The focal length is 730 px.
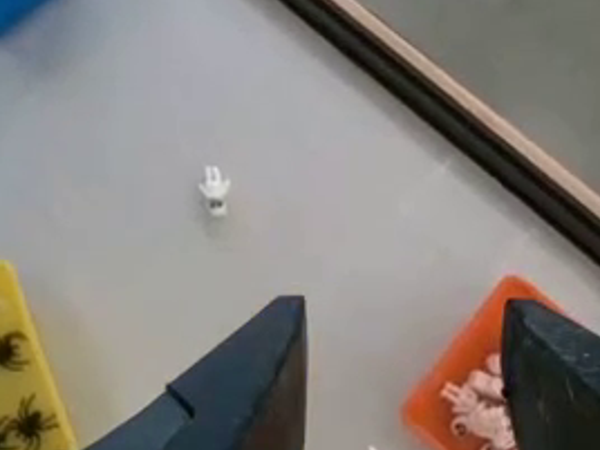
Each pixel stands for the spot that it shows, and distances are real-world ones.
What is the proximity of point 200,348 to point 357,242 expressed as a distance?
0.12 meters

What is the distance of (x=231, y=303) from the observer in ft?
1.58

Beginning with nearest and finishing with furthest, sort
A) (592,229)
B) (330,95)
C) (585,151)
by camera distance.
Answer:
(592,229) < (330,95) < (585,151)

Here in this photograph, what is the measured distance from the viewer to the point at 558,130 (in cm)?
145.3

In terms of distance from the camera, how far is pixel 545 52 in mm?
1516

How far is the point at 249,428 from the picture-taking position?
69mm

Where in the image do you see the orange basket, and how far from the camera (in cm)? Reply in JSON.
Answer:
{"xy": [475, 404], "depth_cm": 45.0}

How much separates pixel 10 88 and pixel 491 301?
14.23 inches

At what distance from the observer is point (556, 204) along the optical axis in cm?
49.9

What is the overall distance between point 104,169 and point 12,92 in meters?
0.09

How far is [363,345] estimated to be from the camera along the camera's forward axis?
0.47 meters

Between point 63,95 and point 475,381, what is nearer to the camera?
point 475,381

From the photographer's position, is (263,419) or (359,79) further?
(359,79)

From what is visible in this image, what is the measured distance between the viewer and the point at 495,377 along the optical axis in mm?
452

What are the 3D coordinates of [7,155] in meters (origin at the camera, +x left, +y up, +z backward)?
(0.198, 0.048, -0.510)

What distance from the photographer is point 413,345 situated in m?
0.47

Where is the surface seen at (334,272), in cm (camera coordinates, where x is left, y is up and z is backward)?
(-2.4, -3.1, -48.9)

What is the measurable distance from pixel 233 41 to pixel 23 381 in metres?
0.28
